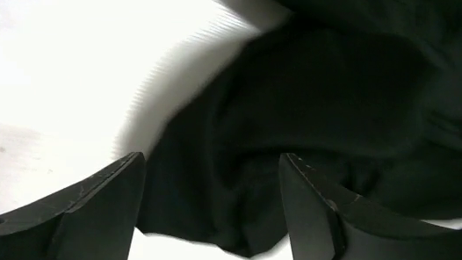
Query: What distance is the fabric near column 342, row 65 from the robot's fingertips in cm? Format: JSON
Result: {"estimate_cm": 14.7}
